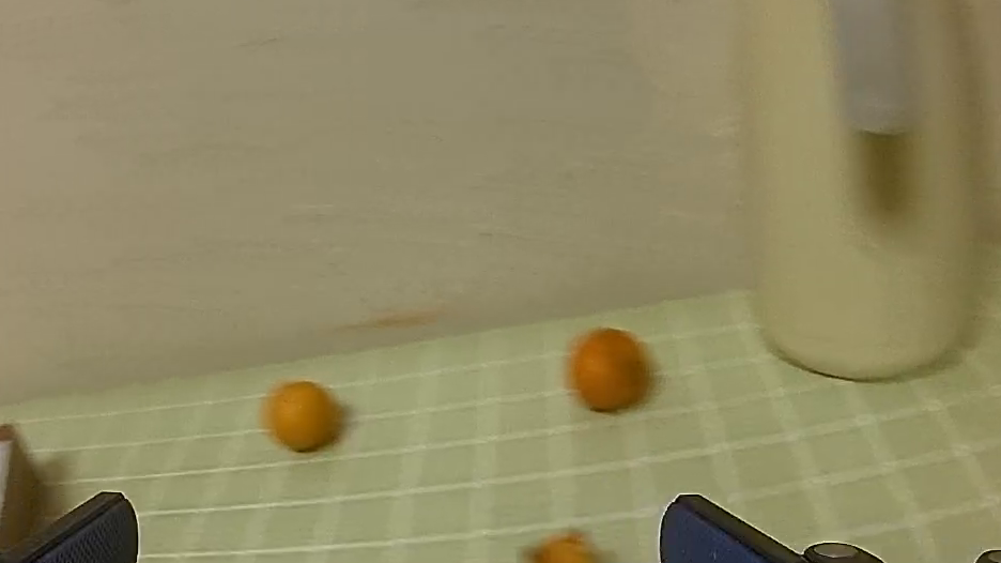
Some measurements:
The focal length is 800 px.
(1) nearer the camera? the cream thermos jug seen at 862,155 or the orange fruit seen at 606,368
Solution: the cream thermos jug
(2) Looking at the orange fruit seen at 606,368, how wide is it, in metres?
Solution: around 0.042 metres
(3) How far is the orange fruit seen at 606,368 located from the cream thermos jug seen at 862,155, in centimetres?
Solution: around 16.2 centimetres
